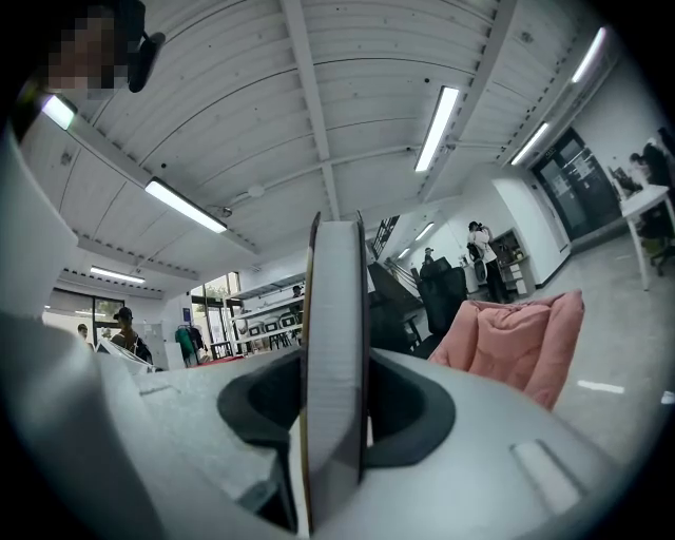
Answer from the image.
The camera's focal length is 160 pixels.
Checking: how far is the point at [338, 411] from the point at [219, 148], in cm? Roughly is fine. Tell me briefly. The distance of the point at [338, 411] from the point at [219, 148] is about 239 centimeters.
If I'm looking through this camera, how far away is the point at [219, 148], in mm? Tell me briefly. The depth of the point at [219, 148] is 1322 millimeters.
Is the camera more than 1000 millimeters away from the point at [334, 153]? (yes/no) yes
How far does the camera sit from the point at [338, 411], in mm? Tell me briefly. Measured from the camera, the point at [338, 411] is 68 millimeters away.
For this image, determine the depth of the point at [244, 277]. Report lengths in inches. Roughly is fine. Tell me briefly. From the viewpoint of this photo, the point at [244, 277] is 212 inches away.
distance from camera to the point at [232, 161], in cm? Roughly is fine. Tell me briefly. The range from the camera to the point at [232, 161] is 156 centimeters.
